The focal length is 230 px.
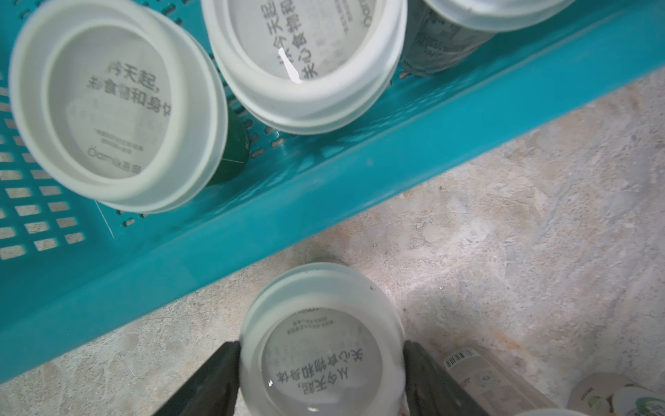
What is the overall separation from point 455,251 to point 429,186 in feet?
0.14

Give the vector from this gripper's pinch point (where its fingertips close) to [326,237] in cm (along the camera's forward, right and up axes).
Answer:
(6.1, 0.1, 3.7)

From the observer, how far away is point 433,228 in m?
0.15

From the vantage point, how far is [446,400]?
6.4 centimetres

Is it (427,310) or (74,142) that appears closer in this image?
(74,142)

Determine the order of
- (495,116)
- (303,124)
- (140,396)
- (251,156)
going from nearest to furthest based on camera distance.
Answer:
(495,116)
(303,124)
(251,156)
(140,396)

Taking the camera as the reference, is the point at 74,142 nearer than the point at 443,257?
Yes

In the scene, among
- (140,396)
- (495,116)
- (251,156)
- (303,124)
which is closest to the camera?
(495,116)

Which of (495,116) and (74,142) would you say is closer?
(495,116)

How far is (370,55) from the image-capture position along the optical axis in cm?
7.2

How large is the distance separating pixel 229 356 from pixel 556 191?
19.8cm

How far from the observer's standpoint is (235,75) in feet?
0.25

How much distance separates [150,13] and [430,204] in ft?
0.51

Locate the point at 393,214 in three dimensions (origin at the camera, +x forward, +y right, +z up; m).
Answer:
(0.151, 0.045, 0.002)

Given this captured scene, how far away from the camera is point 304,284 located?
3.33 inches

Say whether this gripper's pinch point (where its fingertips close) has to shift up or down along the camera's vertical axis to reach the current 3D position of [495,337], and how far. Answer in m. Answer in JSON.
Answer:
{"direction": "down", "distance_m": 0.026}

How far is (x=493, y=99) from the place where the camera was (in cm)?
6.3

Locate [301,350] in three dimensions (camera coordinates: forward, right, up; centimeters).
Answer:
(8.6, -0.8, -4.6)

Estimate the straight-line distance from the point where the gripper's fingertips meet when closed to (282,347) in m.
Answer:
0.02

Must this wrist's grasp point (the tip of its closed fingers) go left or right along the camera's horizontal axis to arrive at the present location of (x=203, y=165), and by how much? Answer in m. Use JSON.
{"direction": "left", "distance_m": 0.044}

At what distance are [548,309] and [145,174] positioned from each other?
9.14 inches

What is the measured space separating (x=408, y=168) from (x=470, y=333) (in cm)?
14.7

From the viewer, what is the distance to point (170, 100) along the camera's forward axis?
3.35 inches

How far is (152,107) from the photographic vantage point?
8.6 centimetres

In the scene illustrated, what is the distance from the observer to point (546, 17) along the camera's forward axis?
7.4 centimetres

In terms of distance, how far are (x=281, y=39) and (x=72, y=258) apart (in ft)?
0.58

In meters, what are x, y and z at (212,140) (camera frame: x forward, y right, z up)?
(0.085, -0.041, 0.026)
